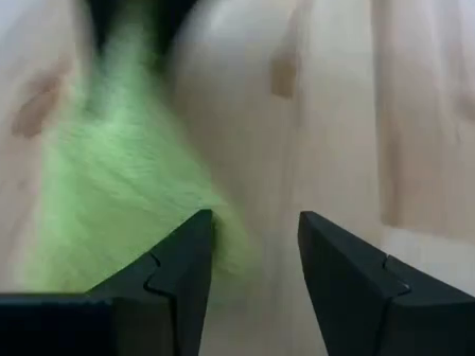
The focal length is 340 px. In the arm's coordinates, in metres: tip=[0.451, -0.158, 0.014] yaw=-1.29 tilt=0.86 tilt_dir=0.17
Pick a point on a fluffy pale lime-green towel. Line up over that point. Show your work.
Fluffy pale lime-green towel: at (127, 180)
Going straight down, the gripper lands at: (249, 250)
Offset right in the image: about -0.049 m
Offset up in the image: about 0.026 m
Image right, in the arm's axes = (cos(yaw), sin(yaw)) = (cos(-1.29), sin(-1.29)) = (0.277, -0.961)
Image up, in the arm's axes = (-sin(yaw), cos(yaw)) = (0.961, 0.277)
Move = offset right * image right + offset up * image up = -0.049 * (0.277, -0.961) + 0.026 * (0.961, 0.277) = (0.011, 0.054) m
Target = tip + move = (0.451, -0.158) + (0.011, 0.054) = (0.462, -0.104) m
Distance to move = sqrt(0.011^2 + 0.054^2) = 0.055 m
Lined up to begin with (within 0.02 m)? 0.055 >= 0.02, so no
